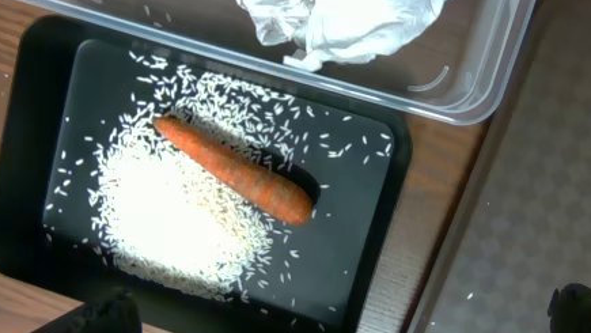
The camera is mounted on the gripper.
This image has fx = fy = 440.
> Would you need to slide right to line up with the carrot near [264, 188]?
no
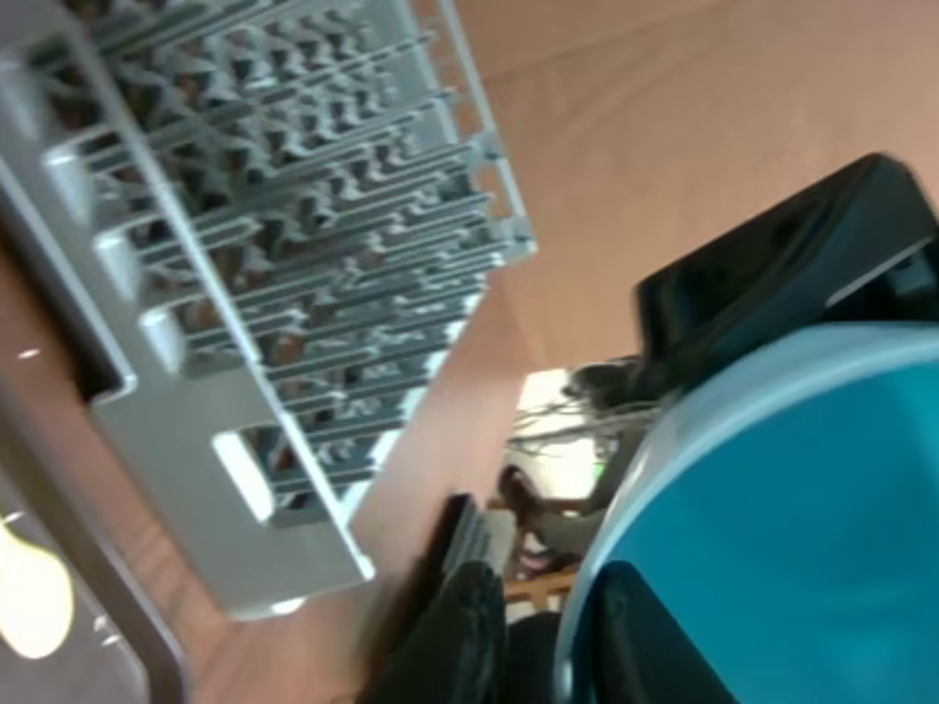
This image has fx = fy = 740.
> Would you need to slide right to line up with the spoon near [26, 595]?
no
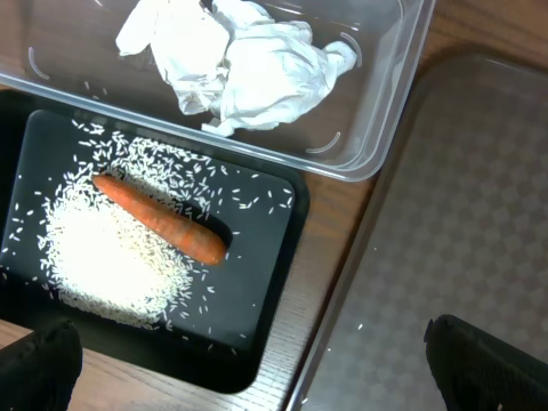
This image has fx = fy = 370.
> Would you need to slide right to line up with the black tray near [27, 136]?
no
